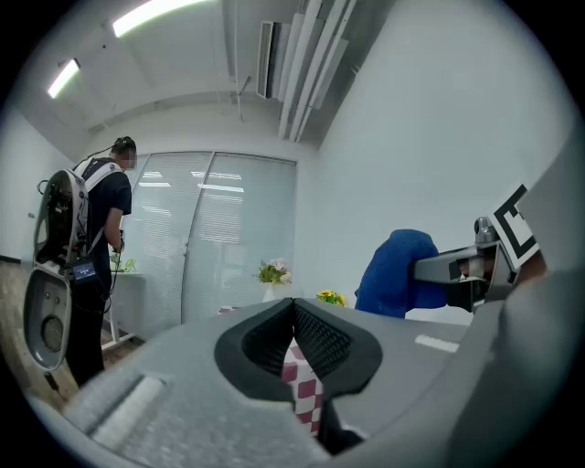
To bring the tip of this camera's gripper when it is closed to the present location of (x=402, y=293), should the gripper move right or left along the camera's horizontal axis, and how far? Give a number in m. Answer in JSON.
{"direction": "right", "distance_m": 0.128}

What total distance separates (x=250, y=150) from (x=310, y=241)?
4.497ft

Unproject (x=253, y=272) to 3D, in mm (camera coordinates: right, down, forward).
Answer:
(-379, 404, 1306)

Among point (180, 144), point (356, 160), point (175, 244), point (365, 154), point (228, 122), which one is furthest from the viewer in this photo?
point (228, 122)

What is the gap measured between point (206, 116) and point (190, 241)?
1984 millimetres

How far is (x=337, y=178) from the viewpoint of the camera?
3.774ft

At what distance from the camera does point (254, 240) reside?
137.9cm

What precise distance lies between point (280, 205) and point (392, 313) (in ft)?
4.83

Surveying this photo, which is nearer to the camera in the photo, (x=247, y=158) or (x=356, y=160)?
(x=356, y=160)

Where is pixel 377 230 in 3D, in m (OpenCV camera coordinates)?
(0.441, -0.007, 0.649)

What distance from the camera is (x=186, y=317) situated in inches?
41.28

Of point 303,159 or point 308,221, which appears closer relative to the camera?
point 308,221

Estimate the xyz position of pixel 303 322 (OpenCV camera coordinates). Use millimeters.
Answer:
(8, 61, 84)

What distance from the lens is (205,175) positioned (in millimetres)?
1411

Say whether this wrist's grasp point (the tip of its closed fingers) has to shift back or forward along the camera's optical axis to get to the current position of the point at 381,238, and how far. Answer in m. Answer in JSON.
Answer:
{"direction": "forward", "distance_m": 0.499}

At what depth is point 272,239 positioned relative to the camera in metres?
1.42

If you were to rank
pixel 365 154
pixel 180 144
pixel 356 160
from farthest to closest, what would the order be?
1. pixel 180 144
2. pixel 356 160
3. pixel 365 154

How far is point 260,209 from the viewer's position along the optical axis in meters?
1.47

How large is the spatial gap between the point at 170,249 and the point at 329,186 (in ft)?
5.79

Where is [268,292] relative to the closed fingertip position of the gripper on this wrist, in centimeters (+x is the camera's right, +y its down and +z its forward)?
(-15.7, 32.5, 71.0)

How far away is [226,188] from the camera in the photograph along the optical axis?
4.726 ft

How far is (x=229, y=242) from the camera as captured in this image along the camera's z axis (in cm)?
132.4

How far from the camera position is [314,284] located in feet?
4.29

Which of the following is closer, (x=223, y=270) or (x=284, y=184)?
(x=223, y=270)

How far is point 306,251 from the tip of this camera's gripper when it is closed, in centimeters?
133.1

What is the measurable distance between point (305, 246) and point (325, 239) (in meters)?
0.27

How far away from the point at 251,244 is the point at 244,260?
173 mm
